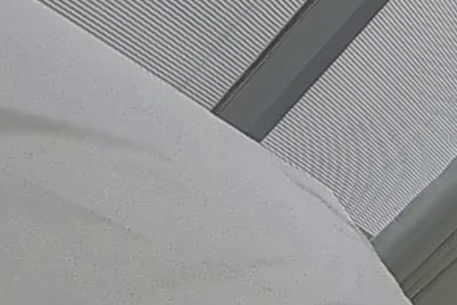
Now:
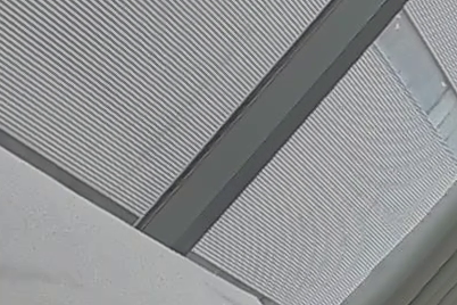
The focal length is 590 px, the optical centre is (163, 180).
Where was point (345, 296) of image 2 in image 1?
[406, 204]
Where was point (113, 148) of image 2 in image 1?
[179, 44]
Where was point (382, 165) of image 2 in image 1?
[450, 68]
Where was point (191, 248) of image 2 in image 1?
[261, 140]
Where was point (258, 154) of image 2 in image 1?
[327, 51]
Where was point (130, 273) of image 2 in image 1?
[202, 162]
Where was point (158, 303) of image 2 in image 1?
[231, 192]
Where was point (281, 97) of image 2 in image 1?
out of view
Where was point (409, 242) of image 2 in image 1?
out of view
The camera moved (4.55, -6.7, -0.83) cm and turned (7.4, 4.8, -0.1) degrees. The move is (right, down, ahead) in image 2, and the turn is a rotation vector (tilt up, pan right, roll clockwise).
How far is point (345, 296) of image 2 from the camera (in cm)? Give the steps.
In image 1: (406, 204)
Lens distortion: too large to triangulate
Estimated depth ≈ 194.9 cm
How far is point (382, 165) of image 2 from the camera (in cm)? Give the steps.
In image 1: (450, 68)
Lens distortion: too large to triangulate
Estimated depth ≈ 174.7 cm
